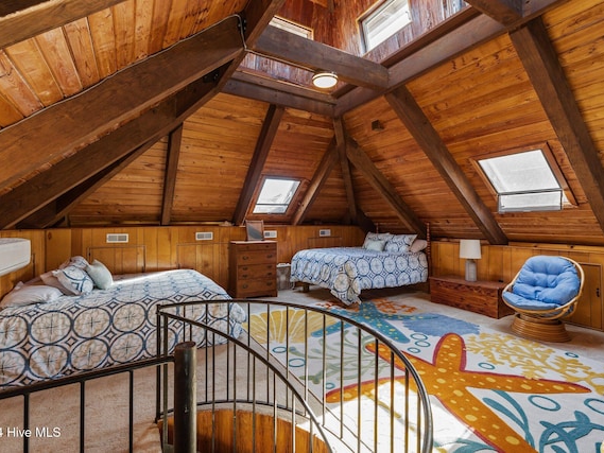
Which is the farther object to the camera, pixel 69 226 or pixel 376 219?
pixel 376 219

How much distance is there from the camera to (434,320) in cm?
407

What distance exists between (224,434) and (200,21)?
9.09 ft

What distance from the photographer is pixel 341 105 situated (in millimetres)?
4309

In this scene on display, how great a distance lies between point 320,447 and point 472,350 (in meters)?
1.97

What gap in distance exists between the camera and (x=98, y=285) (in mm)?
3295

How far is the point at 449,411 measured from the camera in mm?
2149

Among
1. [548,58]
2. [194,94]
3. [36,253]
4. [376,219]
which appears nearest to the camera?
[548,58]

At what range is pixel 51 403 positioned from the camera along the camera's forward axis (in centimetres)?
226

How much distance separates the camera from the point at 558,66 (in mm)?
2564

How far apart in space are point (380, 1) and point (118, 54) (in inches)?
111

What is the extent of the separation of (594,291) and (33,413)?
5473 mm

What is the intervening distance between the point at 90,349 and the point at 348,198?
469cm

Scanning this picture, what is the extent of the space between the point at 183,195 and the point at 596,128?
191 inches

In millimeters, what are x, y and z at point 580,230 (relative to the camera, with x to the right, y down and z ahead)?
(3273, 49, 3779)

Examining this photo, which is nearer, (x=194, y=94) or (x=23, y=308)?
(x=23, y=308)

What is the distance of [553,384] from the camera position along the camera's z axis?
8.15ft

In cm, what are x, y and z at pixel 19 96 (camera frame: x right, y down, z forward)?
(-140, -65, 161)

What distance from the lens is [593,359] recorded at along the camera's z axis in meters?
2.95

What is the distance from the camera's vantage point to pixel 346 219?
6.89 m

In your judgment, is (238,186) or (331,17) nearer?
(331,17)

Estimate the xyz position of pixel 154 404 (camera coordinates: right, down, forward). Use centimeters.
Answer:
(-102, 123, 224)

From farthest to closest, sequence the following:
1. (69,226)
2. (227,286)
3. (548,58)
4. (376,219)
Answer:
1. (376,219)
2. (227,286)
3. (69,226)
4. (548,58)
